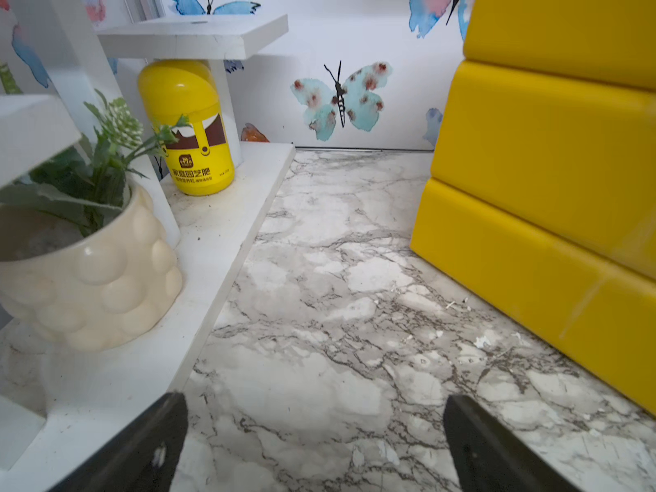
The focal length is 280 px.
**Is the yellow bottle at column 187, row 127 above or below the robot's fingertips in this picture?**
above

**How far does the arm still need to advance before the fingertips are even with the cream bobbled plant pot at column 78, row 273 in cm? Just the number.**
7.1

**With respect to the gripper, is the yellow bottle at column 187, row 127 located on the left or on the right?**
left

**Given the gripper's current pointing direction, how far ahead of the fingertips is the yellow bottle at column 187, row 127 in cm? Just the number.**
23.9

